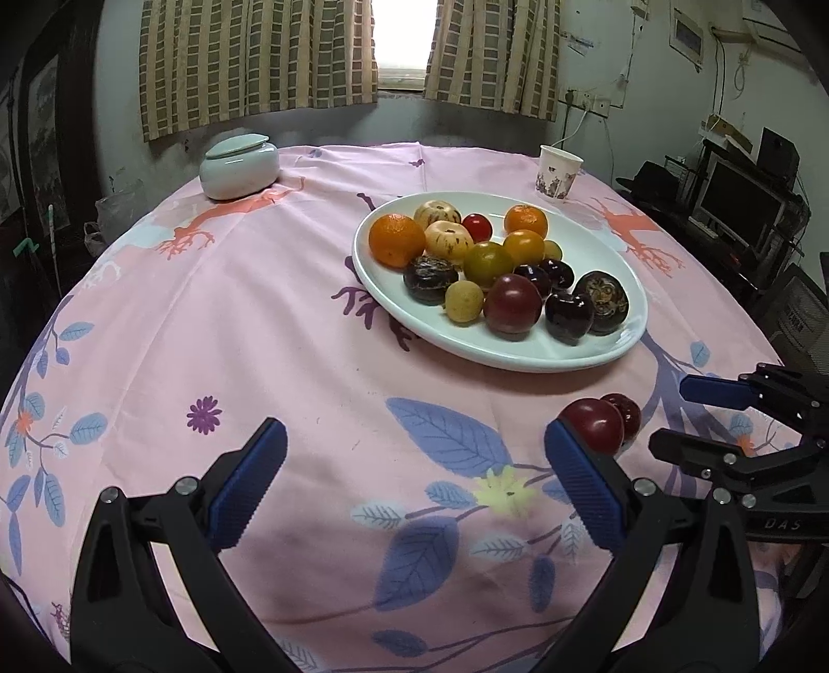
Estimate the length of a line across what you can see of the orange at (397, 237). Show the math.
Physical size ≈ 4.2 cm
Edge pixels: (374, 256), (416, 223)
Apparent size = sqrt((416 - 374)^2 + (256 - 223)^2) = 53 px
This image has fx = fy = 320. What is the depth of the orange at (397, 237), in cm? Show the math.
Distance from the camera = focal length * physical size / apparent size = 320 * 4.2 / 53 = 25.4 cm
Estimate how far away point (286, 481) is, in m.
0.13
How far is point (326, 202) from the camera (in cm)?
37.7
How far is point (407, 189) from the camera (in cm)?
43.0
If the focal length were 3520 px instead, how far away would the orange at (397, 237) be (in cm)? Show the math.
Distance from the camera = focal length * physical size / apparent size = 3520 * 4.2 / 53 = 278.9 cm
